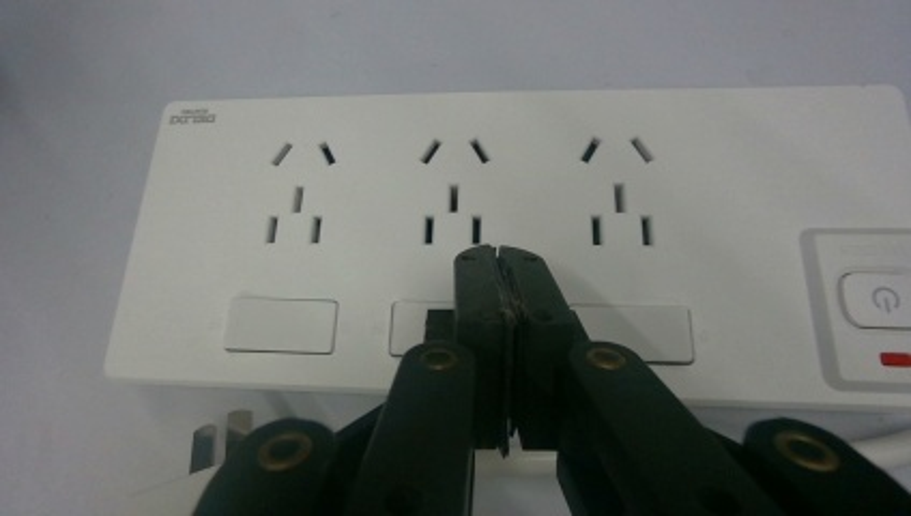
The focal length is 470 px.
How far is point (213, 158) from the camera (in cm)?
13.8
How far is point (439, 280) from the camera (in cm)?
12.1
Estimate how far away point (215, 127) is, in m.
0.141
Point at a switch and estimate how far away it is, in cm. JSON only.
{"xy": [875, 295], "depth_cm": 10.9}
